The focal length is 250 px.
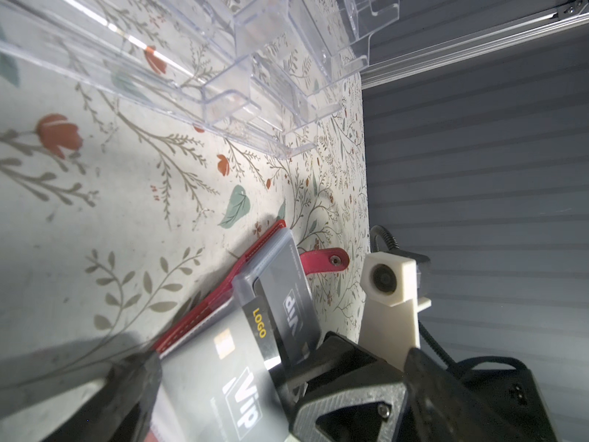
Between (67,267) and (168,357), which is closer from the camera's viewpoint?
(67,267)

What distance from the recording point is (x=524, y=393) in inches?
7.18

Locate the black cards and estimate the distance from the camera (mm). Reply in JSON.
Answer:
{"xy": [244, 394], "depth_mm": 118}

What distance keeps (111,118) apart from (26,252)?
0.160 feet

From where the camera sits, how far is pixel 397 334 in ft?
0.555

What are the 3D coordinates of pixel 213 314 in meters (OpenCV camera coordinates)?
(-0.038, 0.041, 0.115)

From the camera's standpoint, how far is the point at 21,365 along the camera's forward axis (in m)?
0.062

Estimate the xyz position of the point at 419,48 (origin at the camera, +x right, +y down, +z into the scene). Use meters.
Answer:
(0.306, -0.399, 0.631)

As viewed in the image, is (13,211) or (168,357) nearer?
(13,211)

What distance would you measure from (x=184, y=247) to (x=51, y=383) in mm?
59

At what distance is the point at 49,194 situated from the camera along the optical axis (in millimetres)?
69

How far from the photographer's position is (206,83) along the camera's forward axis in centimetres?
12.6

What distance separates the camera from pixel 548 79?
0.562 m

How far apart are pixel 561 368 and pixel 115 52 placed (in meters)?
0.865

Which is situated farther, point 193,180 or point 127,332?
point 193,180

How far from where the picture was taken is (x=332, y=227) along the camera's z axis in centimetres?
34.7

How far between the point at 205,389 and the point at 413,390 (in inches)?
3.23

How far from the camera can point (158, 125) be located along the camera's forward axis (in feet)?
0.342
